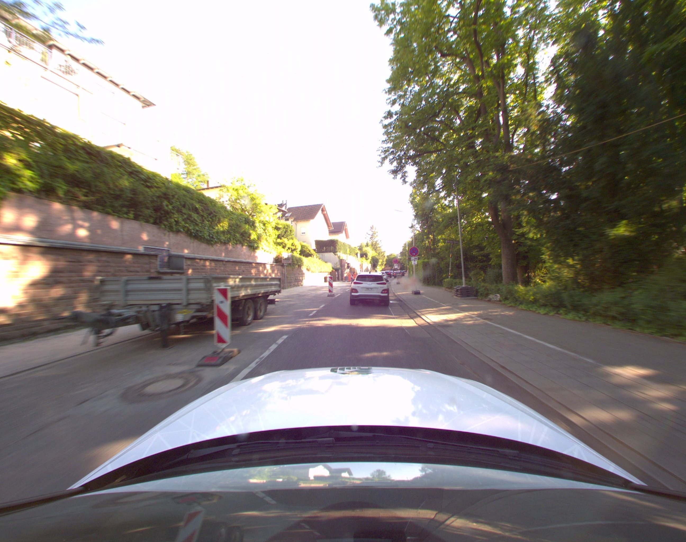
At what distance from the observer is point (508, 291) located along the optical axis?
968cm

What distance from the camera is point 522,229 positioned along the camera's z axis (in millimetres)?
8836

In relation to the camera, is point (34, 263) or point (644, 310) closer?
point (644, 310)

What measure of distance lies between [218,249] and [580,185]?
16489 mm

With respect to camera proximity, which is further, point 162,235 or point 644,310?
point 162,235

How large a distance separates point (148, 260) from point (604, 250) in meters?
14.3

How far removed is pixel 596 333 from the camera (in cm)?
524

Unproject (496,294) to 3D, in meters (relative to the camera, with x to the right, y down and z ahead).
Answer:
(6.27, 1.04, 10.81)

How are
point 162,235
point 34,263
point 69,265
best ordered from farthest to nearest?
point 162,235
point 69,265
point 34,263

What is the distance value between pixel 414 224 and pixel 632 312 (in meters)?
25.2

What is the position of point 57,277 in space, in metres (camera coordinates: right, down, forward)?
(-7.69, 0.22, 6.79)

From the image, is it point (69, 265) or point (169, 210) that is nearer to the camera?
point (69, 265)

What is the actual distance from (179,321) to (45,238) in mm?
5297

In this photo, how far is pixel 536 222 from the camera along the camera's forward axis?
785cm

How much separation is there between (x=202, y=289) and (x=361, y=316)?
5.05 metres

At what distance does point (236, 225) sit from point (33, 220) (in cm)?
1101

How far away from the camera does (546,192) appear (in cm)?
720

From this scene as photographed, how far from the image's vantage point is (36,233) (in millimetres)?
6889

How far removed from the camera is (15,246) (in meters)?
6.00

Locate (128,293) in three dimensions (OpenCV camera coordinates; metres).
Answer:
(-4.78, 0.52, 5.59)

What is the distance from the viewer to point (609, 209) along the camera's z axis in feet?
20.7

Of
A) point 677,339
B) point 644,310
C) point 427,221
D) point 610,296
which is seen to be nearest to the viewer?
point 677,339

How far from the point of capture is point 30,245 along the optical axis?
6.21m
